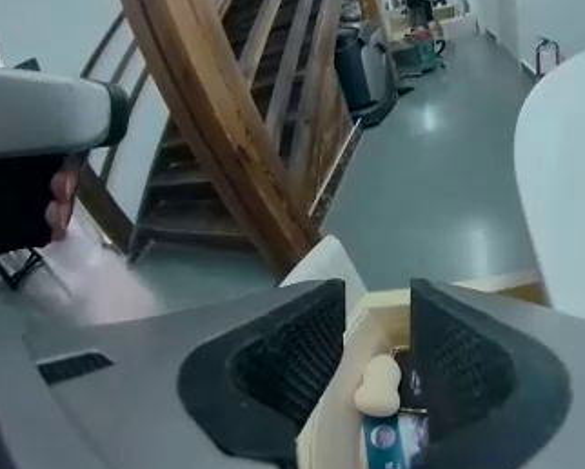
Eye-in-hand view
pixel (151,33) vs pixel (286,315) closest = Pixel (286,315).
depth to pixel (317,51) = 1301 mm.
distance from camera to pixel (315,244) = 1063 mm.
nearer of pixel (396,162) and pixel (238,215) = Pixel (238,215).
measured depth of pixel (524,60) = 1432 mm.
